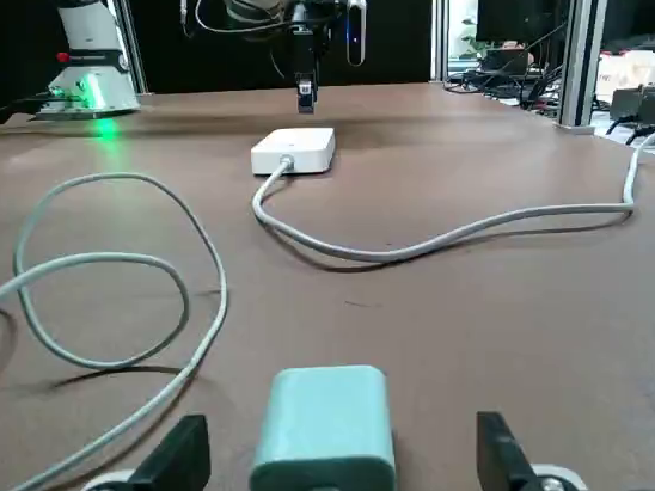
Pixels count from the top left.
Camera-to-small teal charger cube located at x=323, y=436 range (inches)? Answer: 5 in
